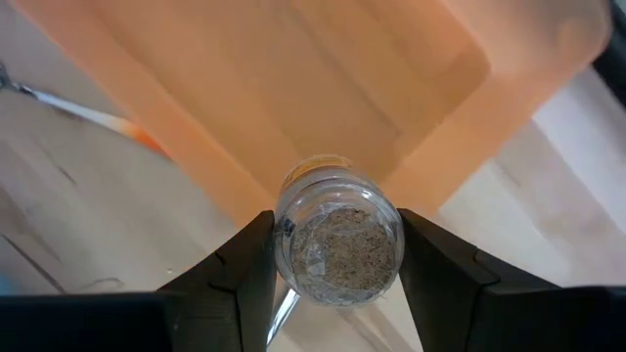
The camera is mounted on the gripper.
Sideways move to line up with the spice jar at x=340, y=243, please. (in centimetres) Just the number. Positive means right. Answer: -0.2
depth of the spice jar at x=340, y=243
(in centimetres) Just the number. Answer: 8.9
